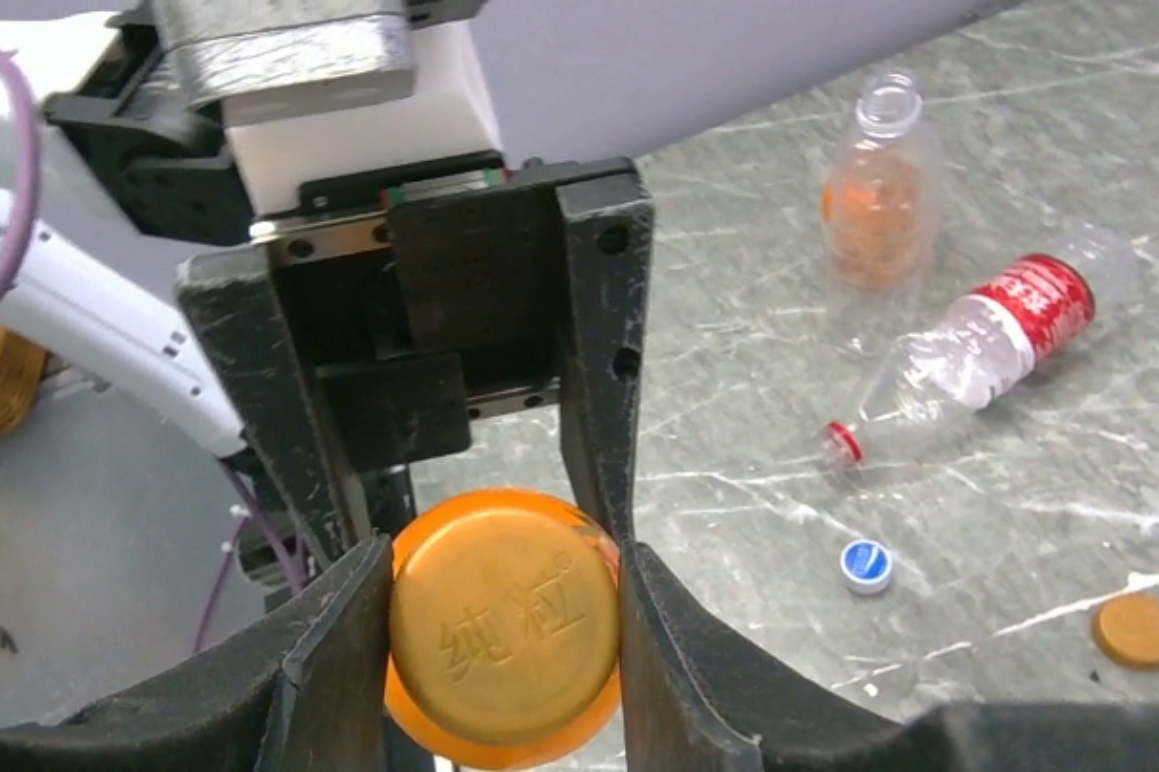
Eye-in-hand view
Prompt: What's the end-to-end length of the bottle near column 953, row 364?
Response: 22.9 cm

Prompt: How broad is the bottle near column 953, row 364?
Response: 6.1 cm

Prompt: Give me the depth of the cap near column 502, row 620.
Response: 13.6 cm

